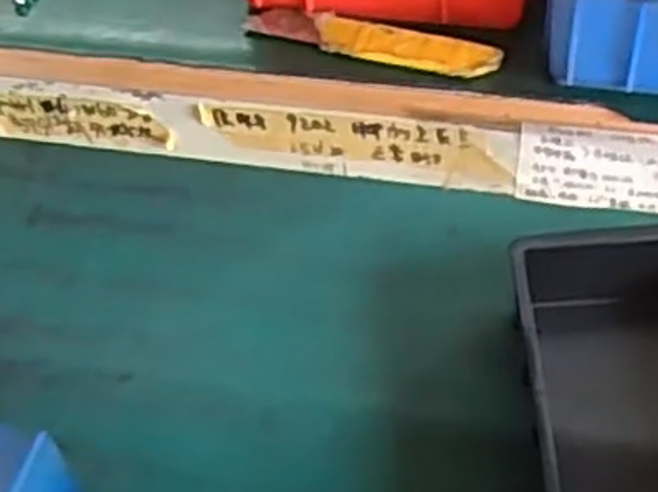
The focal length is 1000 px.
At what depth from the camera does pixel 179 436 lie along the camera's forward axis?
2.693 feet

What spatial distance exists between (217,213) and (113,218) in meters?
0.101

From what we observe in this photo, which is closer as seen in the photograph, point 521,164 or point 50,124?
point 521,164

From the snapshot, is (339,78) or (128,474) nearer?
(339,78)

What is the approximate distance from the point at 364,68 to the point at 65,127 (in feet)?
0.495

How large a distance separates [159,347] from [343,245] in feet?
0.629

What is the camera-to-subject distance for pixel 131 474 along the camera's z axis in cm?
78.6

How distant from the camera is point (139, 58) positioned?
0.421 metres

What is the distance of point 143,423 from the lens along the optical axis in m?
0.831

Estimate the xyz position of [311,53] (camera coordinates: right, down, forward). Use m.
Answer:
(-0.007, -0.078, 0.410)

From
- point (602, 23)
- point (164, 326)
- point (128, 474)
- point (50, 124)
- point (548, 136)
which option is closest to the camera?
point (602, 23)

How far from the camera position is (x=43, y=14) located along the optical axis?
44.6 cm

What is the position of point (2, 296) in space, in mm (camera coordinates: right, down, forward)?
(-293, 46, 928)

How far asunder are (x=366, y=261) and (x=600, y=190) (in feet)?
1.732

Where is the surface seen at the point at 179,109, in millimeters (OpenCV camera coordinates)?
(-64, -58, 435)

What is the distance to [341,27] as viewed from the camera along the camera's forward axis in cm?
41.1

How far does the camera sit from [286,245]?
3.134 feet

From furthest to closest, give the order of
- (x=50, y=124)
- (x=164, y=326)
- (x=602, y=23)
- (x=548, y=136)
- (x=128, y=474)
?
(x=164, y=326), (x=128, y=474), (x=50, y=124), (x=548, y=136), (x=602, y=23)

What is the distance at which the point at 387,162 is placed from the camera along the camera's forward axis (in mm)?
429

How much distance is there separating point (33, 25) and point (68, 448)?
0.446 meters

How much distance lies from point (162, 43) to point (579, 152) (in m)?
0.177

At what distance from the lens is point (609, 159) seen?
1.297 ft
